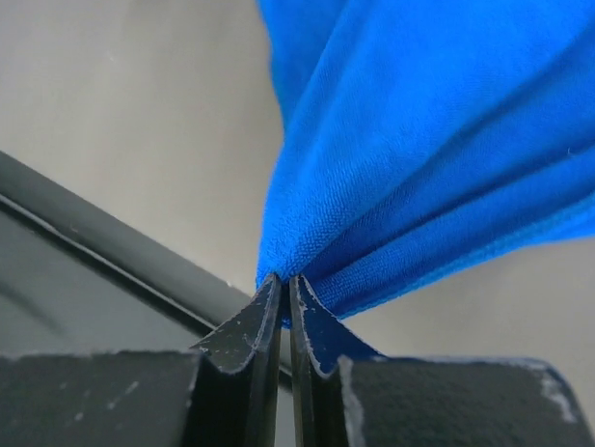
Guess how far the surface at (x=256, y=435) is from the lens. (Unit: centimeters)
6.1 centimeters

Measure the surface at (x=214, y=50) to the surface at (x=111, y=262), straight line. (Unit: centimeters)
15.3 centimeters

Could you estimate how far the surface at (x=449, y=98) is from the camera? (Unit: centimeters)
17.5 centimeters

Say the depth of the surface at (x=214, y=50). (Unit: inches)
8.8 inches

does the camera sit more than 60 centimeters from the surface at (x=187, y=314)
no

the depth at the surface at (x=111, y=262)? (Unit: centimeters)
25.5 centimeters

